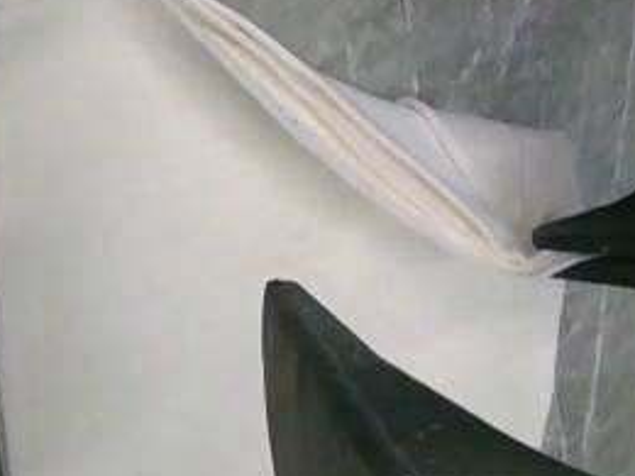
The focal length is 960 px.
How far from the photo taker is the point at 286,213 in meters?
0.329

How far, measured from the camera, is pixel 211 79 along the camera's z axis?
11.84 inches

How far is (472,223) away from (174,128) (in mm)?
119

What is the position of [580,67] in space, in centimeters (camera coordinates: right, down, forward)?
(12.0, -8.0, 46.6)

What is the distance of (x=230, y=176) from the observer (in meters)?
0.310

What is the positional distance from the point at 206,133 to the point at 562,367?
0.828ft

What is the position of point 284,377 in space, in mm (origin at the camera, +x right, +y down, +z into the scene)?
(-5, 19, 132)

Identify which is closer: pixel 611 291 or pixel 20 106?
pixel 20 106

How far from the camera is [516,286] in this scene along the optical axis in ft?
1.415

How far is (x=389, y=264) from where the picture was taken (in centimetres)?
36.5

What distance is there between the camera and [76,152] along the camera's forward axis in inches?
10.45

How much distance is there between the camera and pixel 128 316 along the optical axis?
285mm

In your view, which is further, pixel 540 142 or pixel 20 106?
pixel 540 142

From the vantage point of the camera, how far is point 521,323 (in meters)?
0.440

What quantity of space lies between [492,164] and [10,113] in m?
0.212

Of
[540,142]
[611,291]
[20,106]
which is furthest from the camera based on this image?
[611,291]

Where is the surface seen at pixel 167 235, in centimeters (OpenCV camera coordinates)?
(-4.7, -0.1, 29.3)

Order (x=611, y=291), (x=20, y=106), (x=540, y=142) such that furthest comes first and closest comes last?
(x=611, y=291), (x=540, y=142), (x=20, y=106)

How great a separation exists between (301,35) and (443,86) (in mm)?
83

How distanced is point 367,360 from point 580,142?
386 mm

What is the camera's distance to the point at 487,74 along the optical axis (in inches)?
16.22

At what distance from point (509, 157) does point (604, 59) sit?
0.361ft
